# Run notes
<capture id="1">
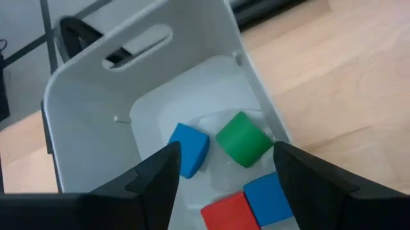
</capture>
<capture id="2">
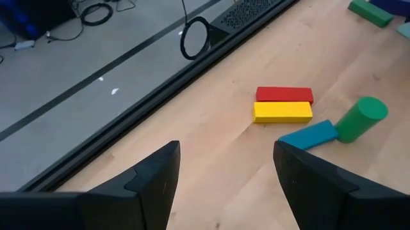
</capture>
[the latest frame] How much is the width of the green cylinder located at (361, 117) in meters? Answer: 0.030 metres
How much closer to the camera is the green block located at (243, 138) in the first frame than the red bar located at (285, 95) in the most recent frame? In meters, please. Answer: 0.139 metres
